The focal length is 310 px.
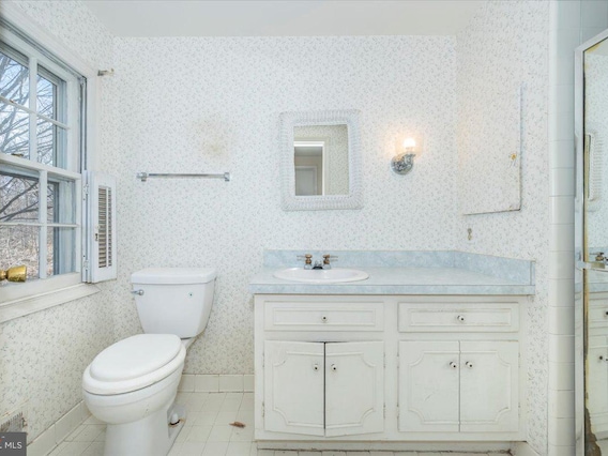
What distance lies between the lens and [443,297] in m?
1.48

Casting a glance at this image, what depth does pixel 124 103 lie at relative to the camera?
6.66 feet

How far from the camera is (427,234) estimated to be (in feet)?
6.80

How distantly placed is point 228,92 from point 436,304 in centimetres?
176

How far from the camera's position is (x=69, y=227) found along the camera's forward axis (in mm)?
1714

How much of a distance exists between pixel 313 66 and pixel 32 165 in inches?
64.7

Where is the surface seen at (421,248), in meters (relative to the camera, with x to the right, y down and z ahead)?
(0.76, 0.14, 2.07)

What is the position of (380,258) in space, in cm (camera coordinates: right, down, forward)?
(49, 20, 204)

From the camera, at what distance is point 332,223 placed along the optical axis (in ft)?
6.74

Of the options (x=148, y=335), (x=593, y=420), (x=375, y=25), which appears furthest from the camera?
(x=375, y=25)

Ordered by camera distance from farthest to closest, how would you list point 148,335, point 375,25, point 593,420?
point 375,25, point 148,335, point 593,420

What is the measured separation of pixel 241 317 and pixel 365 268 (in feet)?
2.86

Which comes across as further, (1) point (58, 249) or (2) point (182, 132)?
(2) point (182, 132)

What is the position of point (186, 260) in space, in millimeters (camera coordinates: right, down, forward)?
(-768, 215, 2038)

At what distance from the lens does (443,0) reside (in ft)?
5.76

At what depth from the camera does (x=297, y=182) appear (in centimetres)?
202

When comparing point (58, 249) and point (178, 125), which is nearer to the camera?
point (58, 249)

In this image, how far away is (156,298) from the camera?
1.77 metres

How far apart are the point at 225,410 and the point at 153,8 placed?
7.85ft

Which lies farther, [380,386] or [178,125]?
[178,125]

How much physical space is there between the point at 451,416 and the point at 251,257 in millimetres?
1362

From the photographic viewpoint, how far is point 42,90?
1.61 meters

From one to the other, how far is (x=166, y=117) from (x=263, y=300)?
1404 millimetres
